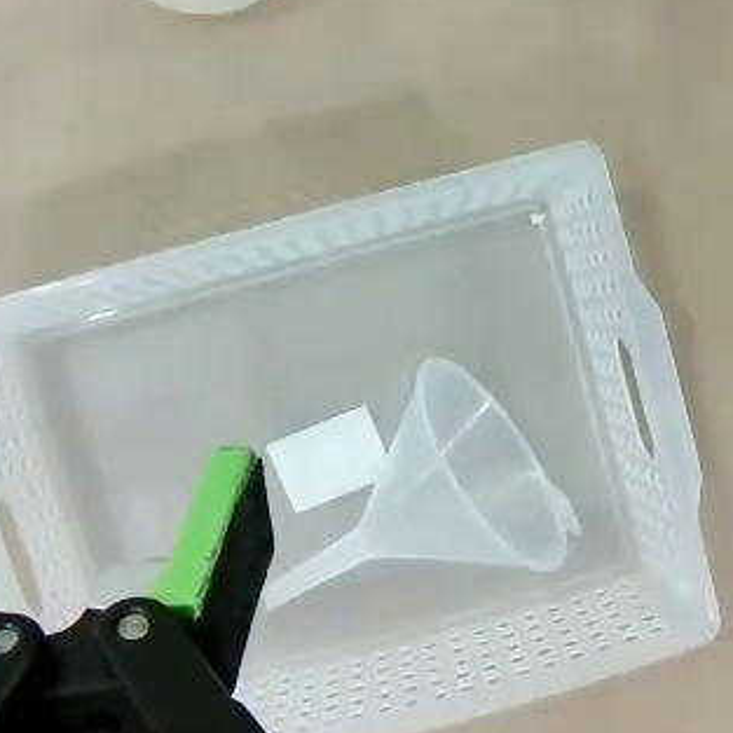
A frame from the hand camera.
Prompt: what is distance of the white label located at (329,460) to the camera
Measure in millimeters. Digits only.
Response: 382

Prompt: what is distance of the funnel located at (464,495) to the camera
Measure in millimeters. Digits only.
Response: 387

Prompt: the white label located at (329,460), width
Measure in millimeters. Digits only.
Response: 35

